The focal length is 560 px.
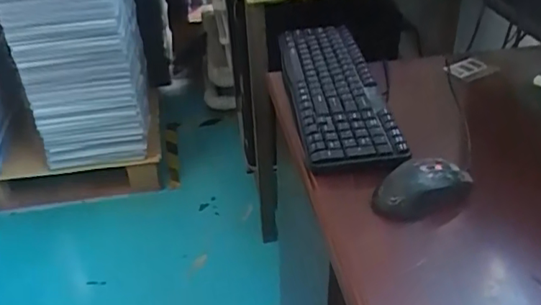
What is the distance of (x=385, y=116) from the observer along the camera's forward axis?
70.4 centimetres

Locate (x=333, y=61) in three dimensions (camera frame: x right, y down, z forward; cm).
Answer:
(9.6, -13.8, 84.3)

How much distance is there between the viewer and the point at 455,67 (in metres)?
0.881

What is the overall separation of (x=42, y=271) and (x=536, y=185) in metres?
1.392

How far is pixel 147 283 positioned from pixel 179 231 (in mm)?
191

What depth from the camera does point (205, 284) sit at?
1617 mm

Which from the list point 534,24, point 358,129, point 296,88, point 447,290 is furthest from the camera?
point 534,24

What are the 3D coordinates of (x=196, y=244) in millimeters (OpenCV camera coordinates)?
(-211, 265, 1592)

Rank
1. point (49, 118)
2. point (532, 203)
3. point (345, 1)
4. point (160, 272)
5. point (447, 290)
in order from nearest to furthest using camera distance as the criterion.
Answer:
point (447, 290) → point (532, 203) → point (345, 1) → point (49, 118) → point (160, 272)

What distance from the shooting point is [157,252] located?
1.608 metres

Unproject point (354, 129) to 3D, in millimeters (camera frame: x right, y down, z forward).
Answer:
(104, -28, 689)

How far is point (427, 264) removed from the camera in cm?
54.3

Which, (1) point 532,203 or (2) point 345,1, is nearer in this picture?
(1) point 532,203

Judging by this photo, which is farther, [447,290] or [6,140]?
[6,140]

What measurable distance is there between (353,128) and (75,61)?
0.927m

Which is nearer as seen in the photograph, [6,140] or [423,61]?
[423,61]

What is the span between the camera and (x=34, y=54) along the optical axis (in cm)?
134.7

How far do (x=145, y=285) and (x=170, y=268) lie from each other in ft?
0.319

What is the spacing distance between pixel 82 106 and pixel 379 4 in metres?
0.792

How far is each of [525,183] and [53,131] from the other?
121.3 centimetres

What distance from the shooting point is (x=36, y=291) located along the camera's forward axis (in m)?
1.595

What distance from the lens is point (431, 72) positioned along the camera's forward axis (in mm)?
1152

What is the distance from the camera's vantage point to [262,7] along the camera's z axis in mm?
994
